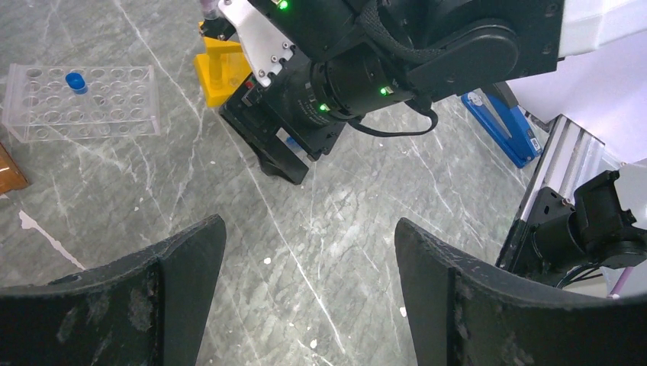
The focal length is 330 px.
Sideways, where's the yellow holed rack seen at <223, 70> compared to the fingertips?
left by 11 centimeters

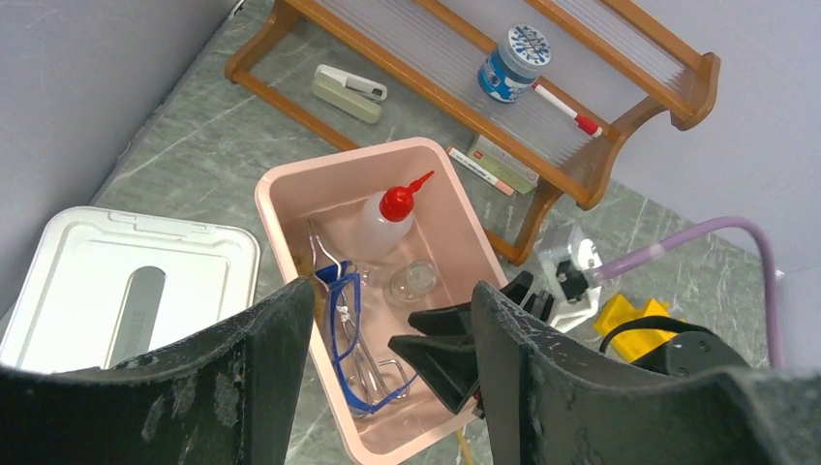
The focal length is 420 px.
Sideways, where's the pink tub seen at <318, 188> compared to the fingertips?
left by 10 centimeters

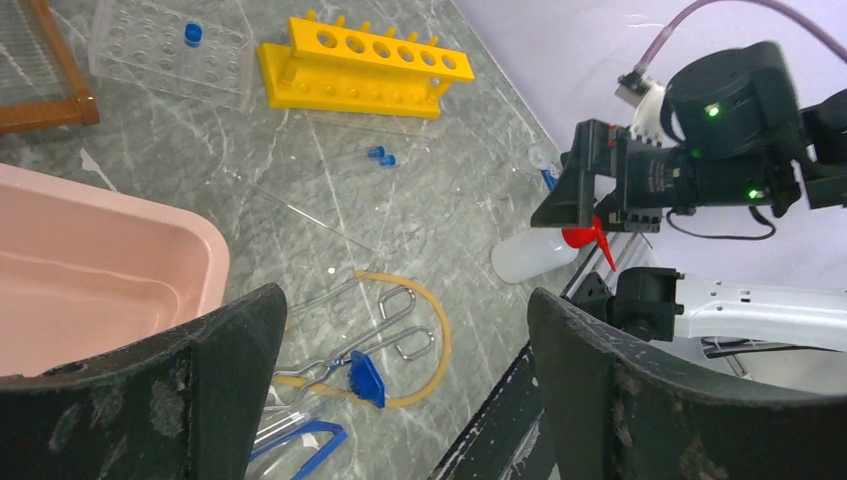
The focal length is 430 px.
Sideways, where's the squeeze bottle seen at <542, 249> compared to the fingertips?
right by 15 centimeters

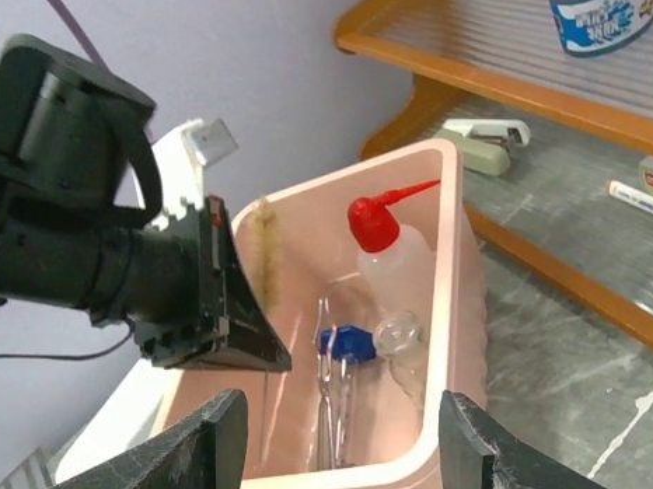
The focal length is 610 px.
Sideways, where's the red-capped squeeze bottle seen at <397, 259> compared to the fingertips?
right by 3 centimeters

